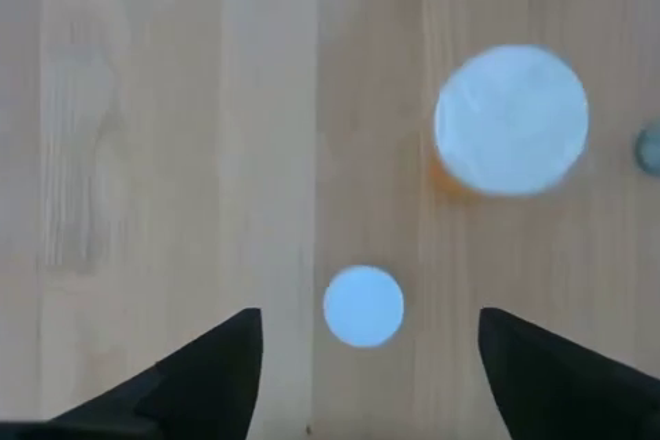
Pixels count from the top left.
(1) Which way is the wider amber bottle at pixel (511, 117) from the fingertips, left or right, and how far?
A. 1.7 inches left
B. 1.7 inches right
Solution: B.
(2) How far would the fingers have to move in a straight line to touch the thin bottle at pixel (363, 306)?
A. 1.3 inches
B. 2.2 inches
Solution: A.
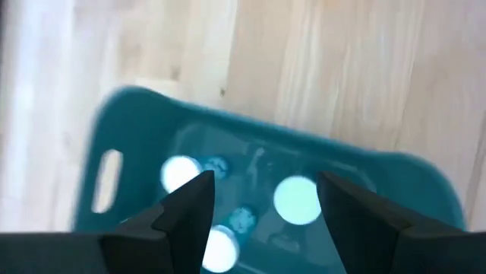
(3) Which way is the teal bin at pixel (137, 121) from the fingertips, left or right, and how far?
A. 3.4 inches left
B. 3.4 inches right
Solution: A.
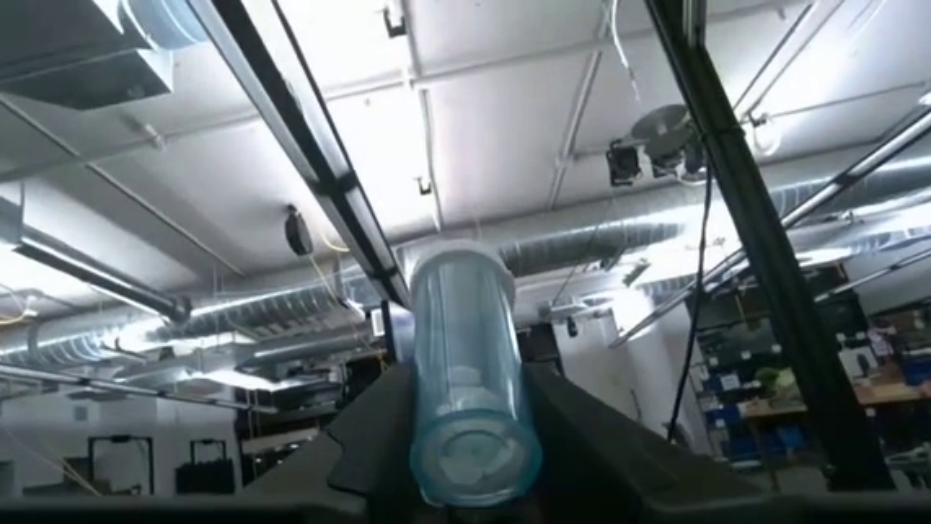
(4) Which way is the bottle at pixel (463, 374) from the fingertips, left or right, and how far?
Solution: 0.1 inches left
